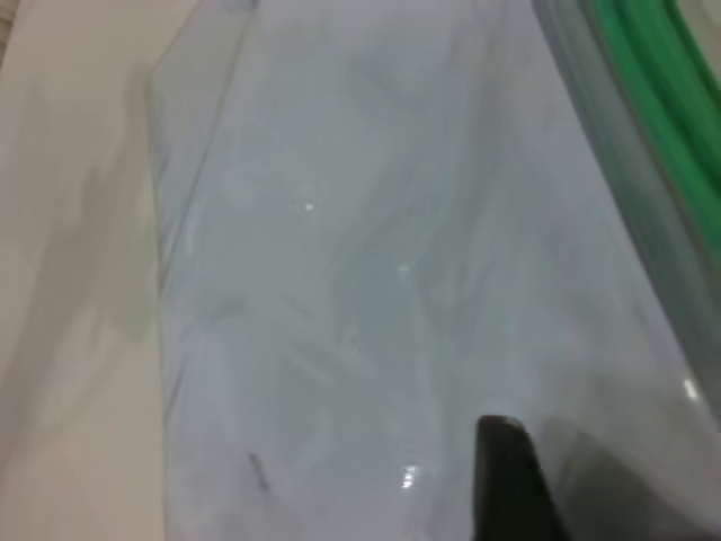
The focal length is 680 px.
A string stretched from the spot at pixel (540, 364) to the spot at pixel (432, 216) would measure 5.4 cm.
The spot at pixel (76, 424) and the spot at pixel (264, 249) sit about 17.9 cm from each other.
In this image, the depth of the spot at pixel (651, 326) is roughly 14.2 cm.
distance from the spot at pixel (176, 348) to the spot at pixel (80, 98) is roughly 24.1 cm
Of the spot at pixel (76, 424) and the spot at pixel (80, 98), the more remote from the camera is the spot at pixel (80, 98).
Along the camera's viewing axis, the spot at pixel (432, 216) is 19.2 cm out.
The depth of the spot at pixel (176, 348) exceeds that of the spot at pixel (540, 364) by 13.4 cm.
